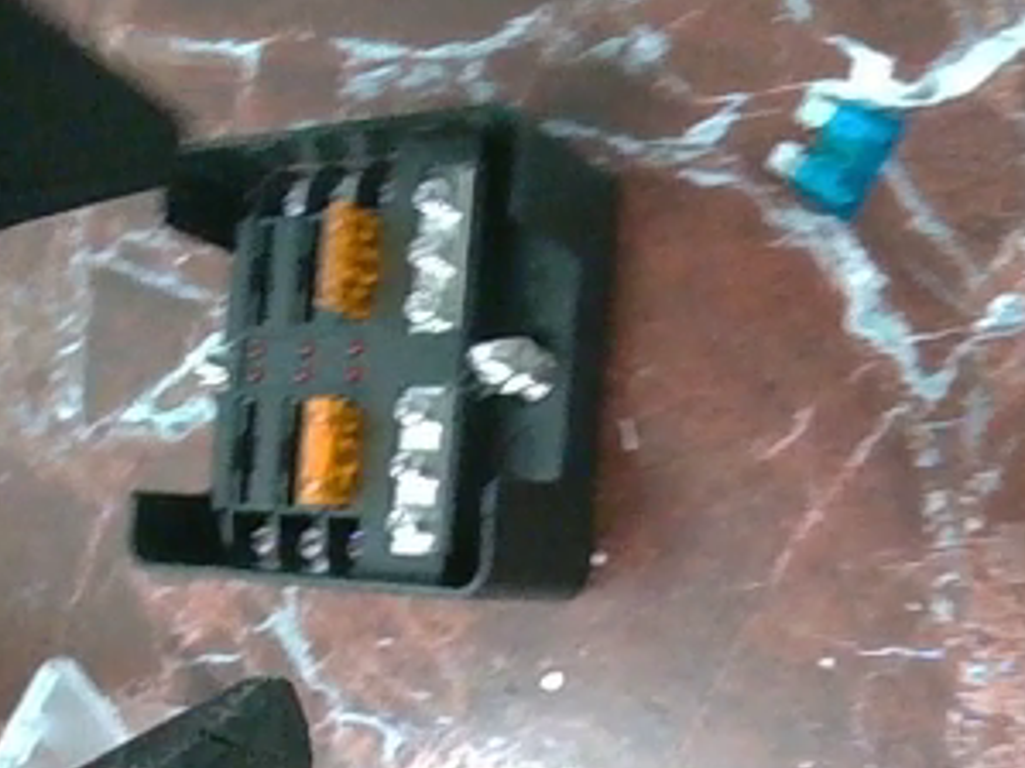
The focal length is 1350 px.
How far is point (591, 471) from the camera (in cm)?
24.9
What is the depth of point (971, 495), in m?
0.22
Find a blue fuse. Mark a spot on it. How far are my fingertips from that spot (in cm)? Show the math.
Where the fingertips would meet: pixel (629, 705), depth ≈ 14.9 cm
Blue fuse: pixel (858, 135), depth ≈ 22.8 cm
Ahead = object depth - fingertip depth = 22.8 - 14.9 = 7.9 cm
Right of the fingertips ≈ 3.6 cm
Down from the fingertips ≈ -8.7 cm
Total distance = √(ahead² + right² + down²) = √(7.9² + 3.6² + (-8.7)²) = 12.3 cm
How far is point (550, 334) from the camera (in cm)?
24.2
